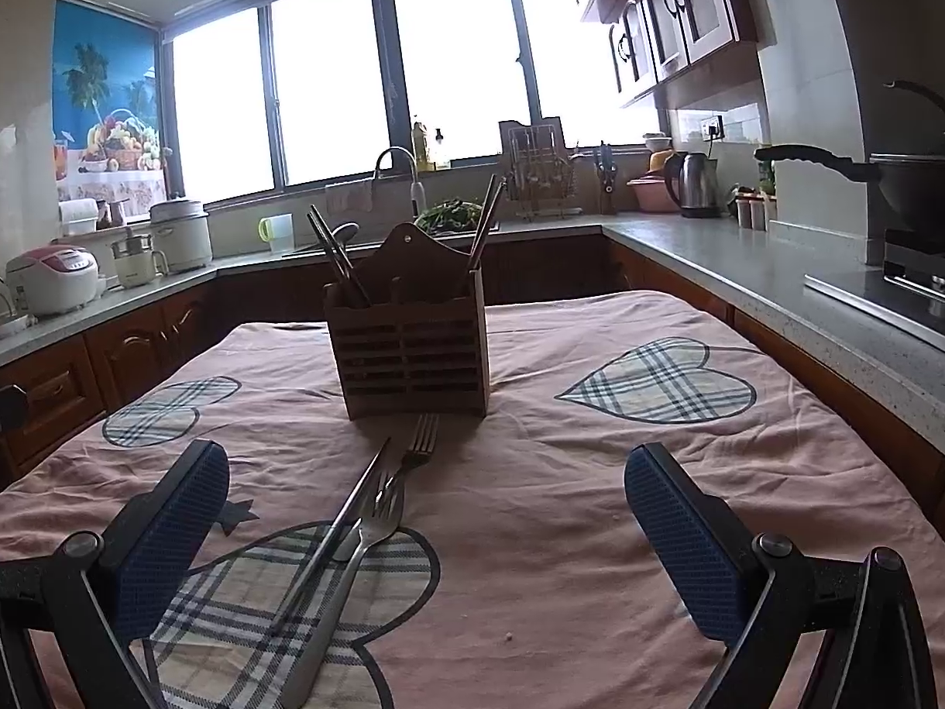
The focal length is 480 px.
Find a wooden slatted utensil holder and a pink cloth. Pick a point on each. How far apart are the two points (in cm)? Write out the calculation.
Wooden slatted utensil holder: at (411, 352), depth ≈ 44.4 cm
Pink cloth: at (553, 652), depth ≈ 17.7 cm
Difference across the image ≈ 14.2 cm
Depth difference = 44.4 − 17.7 = 26.7 cm
Distance = √(difference across the image² + depth difference²) = √(14.2² + 26.7²) = 30.2 cm
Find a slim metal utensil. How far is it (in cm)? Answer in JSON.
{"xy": [381, 523], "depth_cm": 29.8}
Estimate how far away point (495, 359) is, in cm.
58.0
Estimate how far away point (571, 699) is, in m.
0.147
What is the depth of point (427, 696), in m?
0.163
